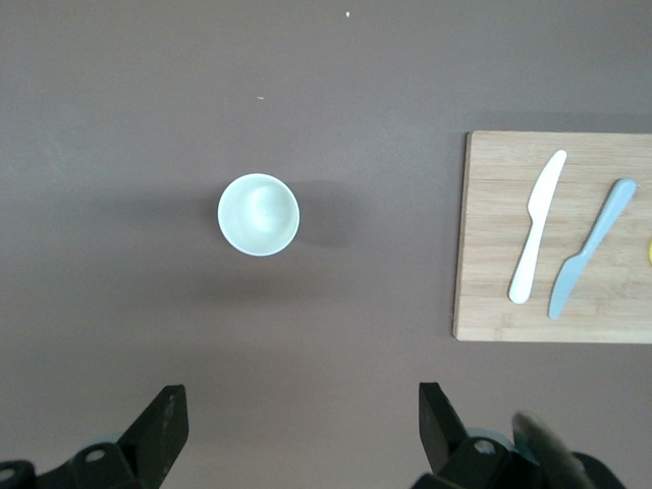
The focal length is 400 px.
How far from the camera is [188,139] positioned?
1.421 feet

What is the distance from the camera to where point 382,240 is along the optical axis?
0.451 meters

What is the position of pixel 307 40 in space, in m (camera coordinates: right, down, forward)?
(-0.023, -0.219, 0.416)

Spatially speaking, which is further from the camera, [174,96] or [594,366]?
[594,366]

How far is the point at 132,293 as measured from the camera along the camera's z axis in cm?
46.1

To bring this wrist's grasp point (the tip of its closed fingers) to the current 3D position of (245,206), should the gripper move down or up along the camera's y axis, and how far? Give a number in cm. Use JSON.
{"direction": "up", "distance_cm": 10.1}

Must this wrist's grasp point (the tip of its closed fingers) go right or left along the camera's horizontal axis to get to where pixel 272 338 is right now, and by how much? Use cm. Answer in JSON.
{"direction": "left", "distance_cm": 5.6}

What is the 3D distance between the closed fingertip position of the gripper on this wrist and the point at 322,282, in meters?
0.296

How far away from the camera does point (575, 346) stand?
1.547 ft

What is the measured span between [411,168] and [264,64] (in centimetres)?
19.4

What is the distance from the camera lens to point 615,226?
0.434m

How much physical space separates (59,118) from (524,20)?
0.513m

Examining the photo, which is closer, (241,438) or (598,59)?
(598,59)

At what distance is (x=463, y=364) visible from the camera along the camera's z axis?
475 millimetres

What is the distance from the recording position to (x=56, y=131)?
43.2cm

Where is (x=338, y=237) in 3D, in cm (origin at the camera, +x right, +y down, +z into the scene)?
(1.2, -0.9, 45.1)

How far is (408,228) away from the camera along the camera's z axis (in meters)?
0.449

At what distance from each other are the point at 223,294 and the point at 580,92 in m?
0.457

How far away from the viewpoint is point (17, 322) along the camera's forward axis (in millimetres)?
467

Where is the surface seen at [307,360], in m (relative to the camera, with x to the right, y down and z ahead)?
(-0.026, 0.137, 0.474)

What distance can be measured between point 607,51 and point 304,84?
32.7 cm

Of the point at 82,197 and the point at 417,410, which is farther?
the point at 417,410

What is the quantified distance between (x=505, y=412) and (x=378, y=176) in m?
0.330

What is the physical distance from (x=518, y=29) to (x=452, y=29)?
0.069 metres

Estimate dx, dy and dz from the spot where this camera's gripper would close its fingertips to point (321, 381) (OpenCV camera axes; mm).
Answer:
(2, 105, 315)
